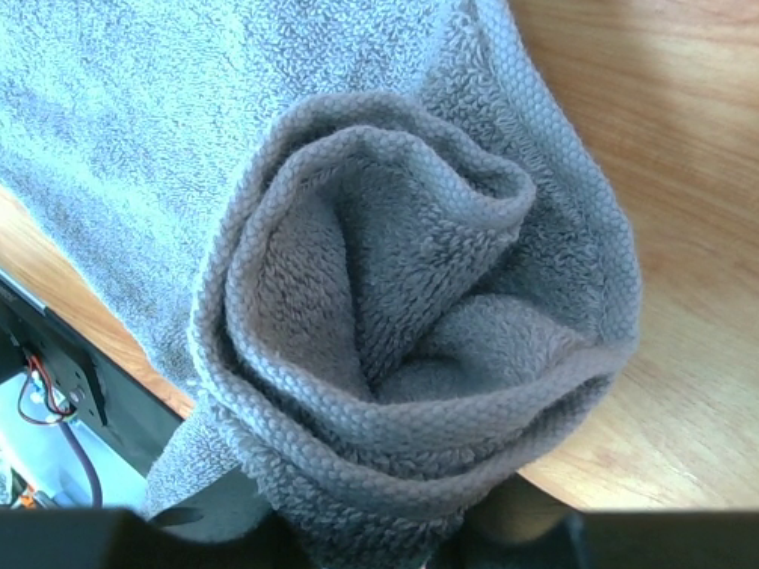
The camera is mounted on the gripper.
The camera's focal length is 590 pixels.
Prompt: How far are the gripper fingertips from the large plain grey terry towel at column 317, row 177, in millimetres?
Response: 71 millimetres

